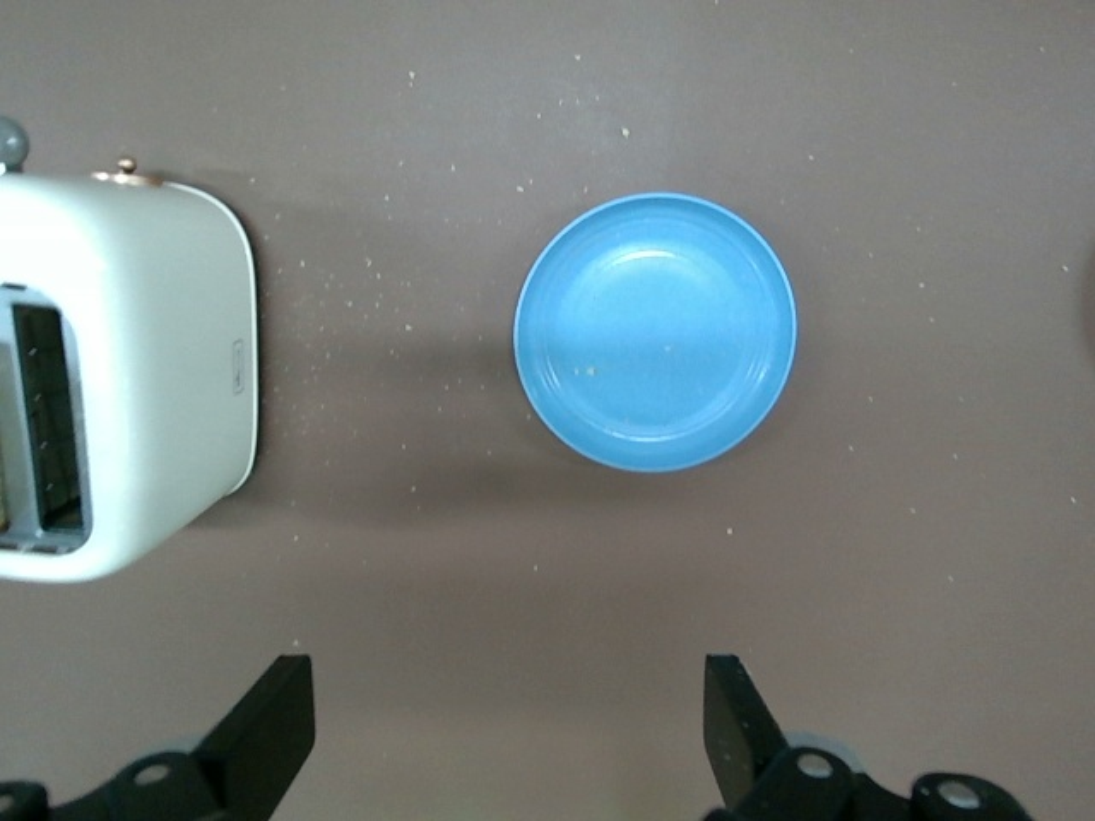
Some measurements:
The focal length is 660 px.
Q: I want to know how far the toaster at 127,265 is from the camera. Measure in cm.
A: 33.9 centimetres
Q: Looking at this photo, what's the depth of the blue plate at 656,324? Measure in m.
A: 0.483 metres
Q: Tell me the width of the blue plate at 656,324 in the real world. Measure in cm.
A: 19.7 centimetres
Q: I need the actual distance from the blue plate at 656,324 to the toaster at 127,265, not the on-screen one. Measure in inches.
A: 12.9 inches
